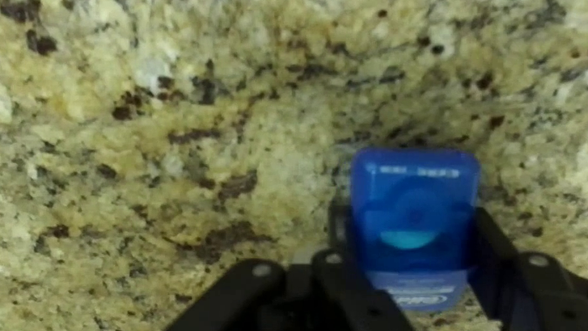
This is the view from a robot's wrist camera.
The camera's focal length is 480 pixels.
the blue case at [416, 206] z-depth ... 5.7 inches
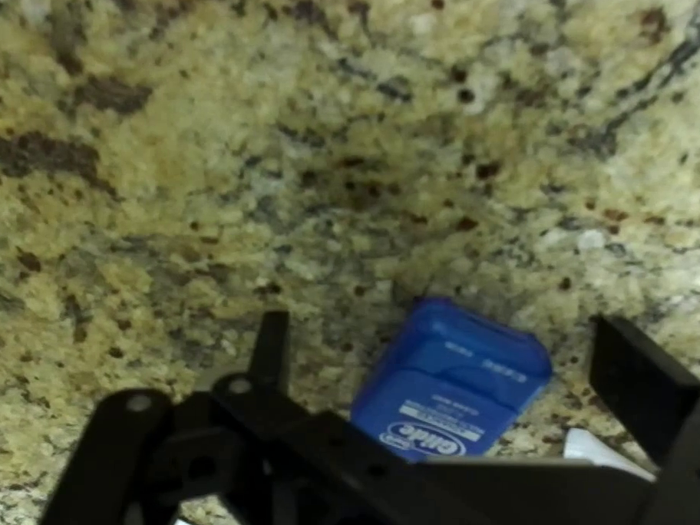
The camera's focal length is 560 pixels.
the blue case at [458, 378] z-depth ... 5.8 inches
